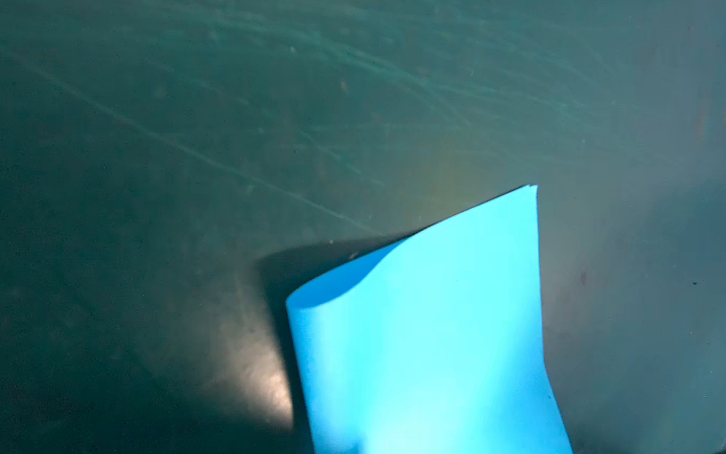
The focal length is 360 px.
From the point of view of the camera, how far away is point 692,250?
0.217 metres

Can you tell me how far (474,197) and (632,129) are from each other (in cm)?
10.2

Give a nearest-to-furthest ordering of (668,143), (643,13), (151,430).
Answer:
(151,430) → (643,13) → (668,143)

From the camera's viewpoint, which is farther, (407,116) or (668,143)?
(668,143)

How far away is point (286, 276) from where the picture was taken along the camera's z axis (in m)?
0.077

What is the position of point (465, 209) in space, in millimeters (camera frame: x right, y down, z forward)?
(30, -4, 105)

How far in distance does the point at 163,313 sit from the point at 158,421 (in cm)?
2.0

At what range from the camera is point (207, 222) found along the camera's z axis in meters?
0.068

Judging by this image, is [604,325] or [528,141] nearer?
[528,141]

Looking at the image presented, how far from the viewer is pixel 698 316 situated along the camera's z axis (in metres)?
0.240

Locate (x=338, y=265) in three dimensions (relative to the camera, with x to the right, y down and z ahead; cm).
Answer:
(-0.6, 0.9, 8.4)

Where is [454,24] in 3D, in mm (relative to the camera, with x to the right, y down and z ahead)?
(24, -49, 98)

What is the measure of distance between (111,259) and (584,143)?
0.497 ft

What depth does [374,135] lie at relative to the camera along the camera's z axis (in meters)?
0.087

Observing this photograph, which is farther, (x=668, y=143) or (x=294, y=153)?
(x=668, y=143)

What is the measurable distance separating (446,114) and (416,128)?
11 millimetres

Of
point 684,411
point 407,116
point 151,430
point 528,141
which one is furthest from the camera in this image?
point 684,411

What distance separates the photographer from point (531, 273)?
4.88 inches

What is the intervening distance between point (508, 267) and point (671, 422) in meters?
0.234

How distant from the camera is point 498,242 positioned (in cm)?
11.2

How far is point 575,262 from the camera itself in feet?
0.467

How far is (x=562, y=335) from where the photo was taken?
0.467 ft

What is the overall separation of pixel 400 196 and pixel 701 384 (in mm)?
328
